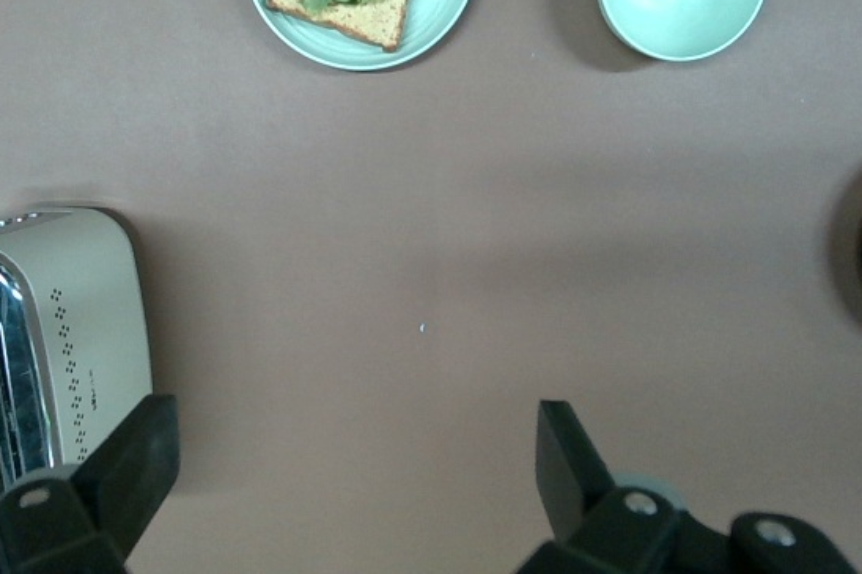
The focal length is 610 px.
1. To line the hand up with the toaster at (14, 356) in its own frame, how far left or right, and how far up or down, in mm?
Left by 236 millimeters / down by 56 millimeters.
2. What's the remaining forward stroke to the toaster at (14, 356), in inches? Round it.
Roughly 9 inches.
